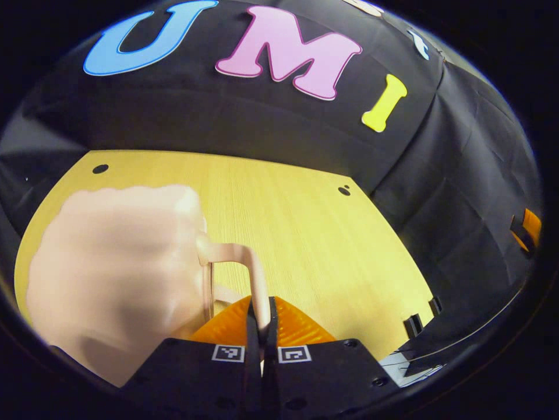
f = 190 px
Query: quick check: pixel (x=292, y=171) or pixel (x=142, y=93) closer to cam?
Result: Pixel (x=142, y=93).
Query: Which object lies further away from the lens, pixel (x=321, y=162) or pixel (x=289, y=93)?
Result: Pixel (x=321, y=162).
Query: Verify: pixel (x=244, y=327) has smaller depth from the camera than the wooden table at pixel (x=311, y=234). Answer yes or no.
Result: Yes.
